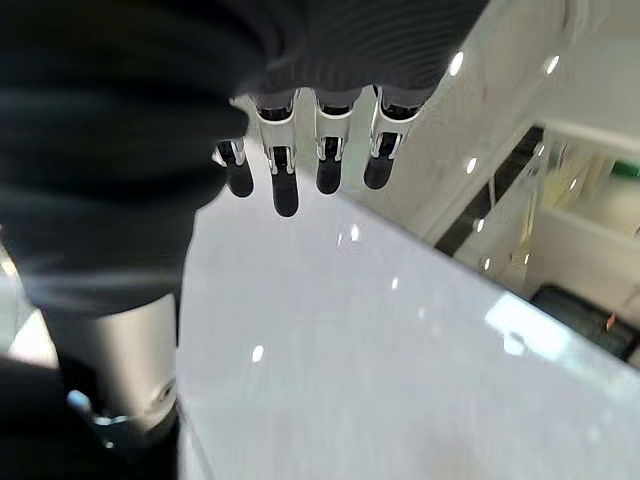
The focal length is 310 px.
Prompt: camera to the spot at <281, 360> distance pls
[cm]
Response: 59.3 centimeters

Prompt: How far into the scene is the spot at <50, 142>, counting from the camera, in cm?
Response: 6.1 centimeters

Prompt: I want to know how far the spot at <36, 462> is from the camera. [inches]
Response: 5.1 inches

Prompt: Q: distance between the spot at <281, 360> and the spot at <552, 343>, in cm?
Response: 43.2 centimeters

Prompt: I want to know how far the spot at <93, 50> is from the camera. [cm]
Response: 4.8 centimeters

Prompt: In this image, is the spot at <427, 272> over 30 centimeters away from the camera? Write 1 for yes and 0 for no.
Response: 1

